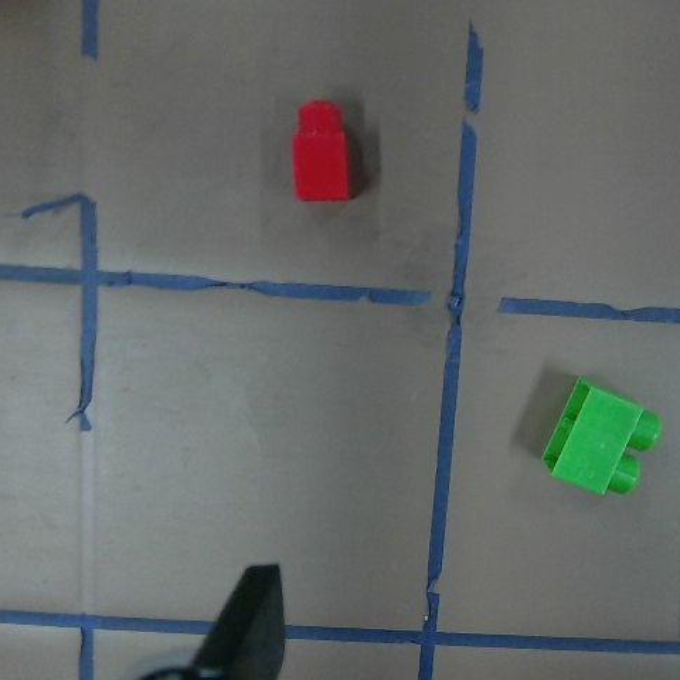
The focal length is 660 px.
**Question:** Check: the red block at 319,142 lies to the left of the end effector?
**Answer:** Yep.

**Question:** wrist camera vertical offset from the gripper axis to the red block at 319,142
**Answer:** Offset is 148 millimeters up.

**Question:** Tell me if the green block at 602,424 is further right than the fingers.
**Answer:** Yep.

**Question:** Along the gripper's pointing direction, would the red block at 319,142 lie beyond a 360 millimeters advance?
**Answer:** Nope.

**Question:** Tell me the distance between the camera and the green block at 602,424.
**Answer:** Estimated at 417 millimeters.

